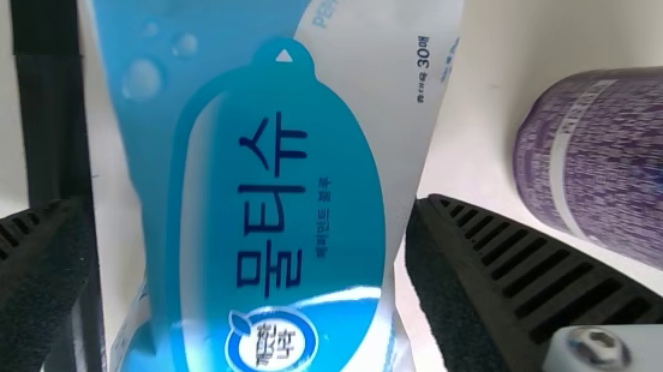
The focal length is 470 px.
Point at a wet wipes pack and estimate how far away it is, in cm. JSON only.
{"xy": [275, 168], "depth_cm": 9.9}
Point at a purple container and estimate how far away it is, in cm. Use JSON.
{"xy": [605, 162], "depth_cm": 12.4}
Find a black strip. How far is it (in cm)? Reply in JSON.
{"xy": [47, 120], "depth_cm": 14.0}
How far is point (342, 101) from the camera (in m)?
0.101
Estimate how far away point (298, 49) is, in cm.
10.0
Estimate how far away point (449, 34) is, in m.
0.105
